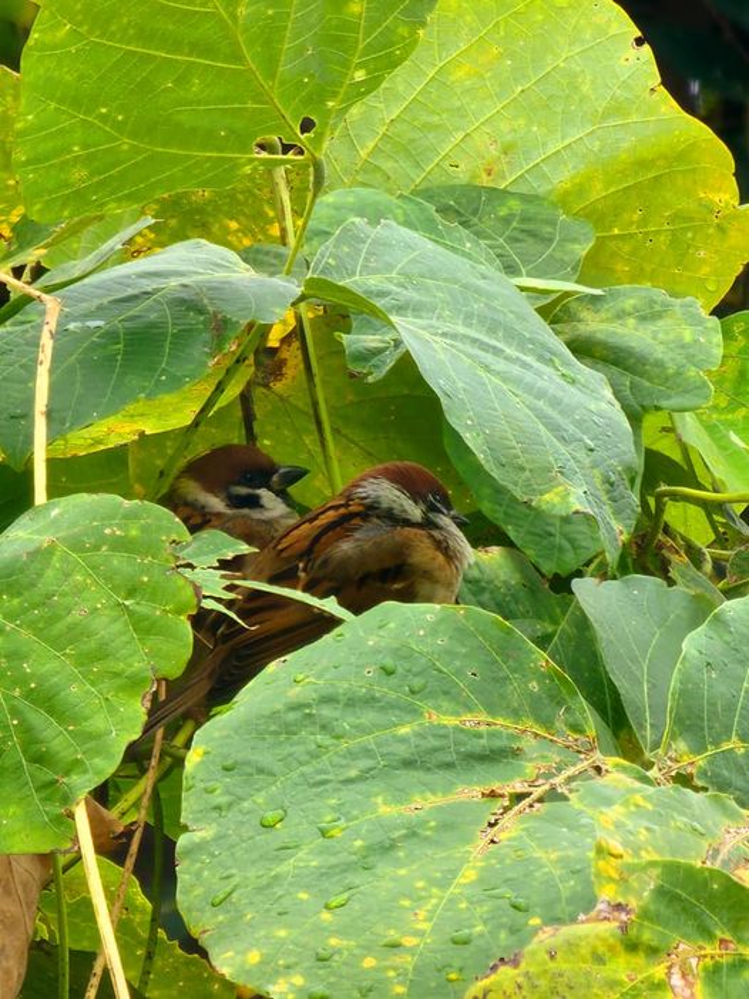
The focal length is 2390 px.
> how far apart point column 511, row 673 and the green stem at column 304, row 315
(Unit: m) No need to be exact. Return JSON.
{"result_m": 0.21}
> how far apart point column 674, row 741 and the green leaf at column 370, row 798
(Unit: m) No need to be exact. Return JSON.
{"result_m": 0.10}
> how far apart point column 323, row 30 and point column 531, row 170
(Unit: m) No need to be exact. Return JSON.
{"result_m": 0.19}
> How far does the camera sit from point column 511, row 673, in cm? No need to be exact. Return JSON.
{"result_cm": 68}
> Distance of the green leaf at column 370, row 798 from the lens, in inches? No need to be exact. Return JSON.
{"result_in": 26}
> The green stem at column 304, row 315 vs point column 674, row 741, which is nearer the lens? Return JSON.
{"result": "point column 674, row 741"}
